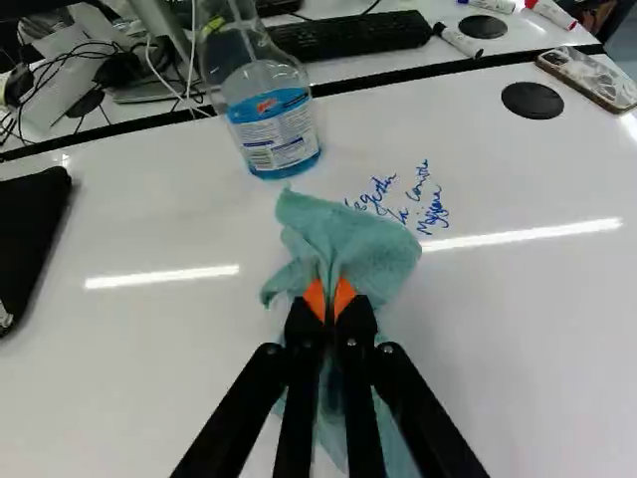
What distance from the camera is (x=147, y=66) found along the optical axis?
0.45 metres

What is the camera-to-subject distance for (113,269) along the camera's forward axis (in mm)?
315

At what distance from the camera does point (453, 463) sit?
3.04 inches

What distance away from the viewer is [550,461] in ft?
0.62

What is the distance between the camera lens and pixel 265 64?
9.18 inches

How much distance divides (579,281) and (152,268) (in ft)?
1.65

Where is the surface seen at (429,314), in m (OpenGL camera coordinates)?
(0.107, -0.071, -0.251)

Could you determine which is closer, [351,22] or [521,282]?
[521,282]

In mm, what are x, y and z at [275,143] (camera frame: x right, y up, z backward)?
(-65, 128, -294)

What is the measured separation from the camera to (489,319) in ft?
0.80

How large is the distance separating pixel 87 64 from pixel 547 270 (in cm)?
87.2

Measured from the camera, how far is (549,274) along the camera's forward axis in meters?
0.25

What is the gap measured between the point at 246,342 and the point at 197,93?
457 mm

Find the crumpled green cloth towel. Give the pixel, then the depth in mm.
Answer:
[348, 244], 161 mm

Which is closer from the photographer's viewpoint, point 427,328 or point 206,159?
point 427,328

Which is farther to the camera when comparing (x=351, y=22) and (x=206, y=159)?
(x=351, y=22)

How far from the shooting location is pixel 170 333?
0.890 ft

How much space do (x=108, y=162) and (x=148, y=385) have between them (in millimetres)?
384
